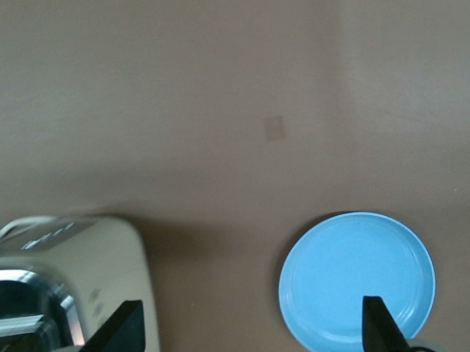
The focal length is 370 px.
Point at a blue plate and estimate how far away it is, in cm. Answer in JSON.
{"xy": [357, 255], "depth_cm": 47.4}
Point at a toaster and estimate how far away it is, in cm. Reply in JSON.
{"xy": [57, 275], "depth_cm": 29.0}
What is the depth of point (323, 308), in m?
0.479
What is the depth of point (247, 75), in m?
0.451
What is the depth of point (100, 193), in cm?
45.6
